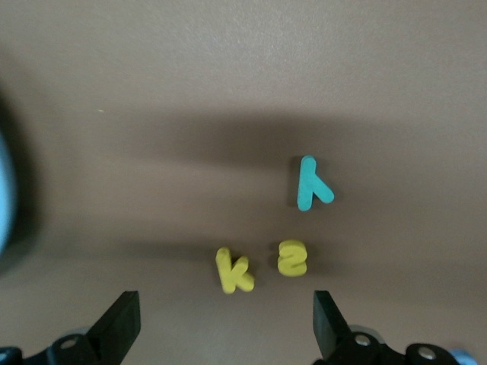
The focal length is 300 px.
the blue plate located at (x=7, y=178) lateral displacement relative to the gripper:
Left by 129 mm
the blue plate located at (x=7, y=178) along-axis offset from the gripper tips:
12 mm
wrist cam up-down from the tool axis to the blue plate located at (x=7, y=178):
Up by 66 mm
